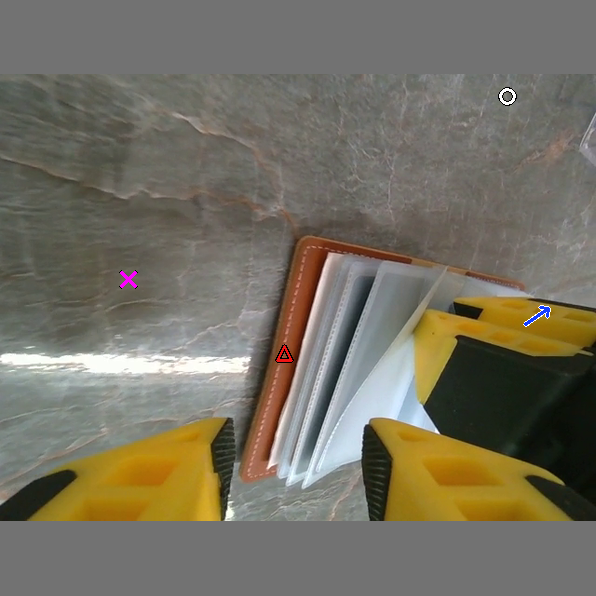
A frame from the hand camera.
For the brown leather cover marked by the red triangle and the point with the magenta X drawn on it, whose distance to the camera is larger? That's the brown leather cover marked by the red triangle.
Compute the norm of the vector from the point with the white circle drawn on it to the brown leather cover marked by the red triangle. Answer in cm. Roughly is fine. 14 cm
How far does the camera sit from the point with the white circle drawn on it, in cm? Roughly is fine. Somewhere near 15 cm.
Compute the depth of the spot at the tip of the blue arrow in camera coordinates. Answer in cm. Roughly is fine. 15 cm from the camera.
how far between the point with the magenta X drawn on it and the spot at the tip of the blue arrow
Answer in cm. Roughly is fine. About 16 cm, straight-line.
